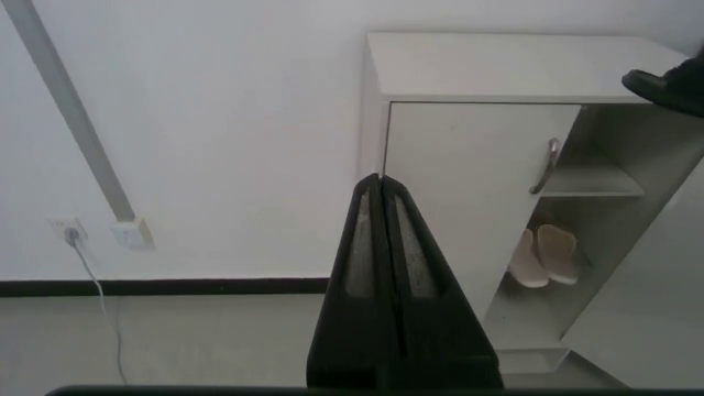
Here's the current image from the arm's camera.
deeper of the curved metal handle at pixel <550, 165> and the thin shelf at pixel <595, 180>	the thin shelf
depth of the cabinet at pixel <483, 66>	521 mm
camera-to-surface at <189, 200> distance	897 mm
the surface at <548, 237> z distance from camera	842 mm
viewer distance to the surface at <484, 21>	667 mm
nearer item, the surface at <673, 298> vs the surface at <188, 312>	the surface at <673, 298>
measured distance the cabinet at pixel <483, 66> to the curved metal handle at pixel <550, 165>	172 mm
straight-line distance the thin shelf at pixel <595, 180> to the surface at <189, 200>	900 mm
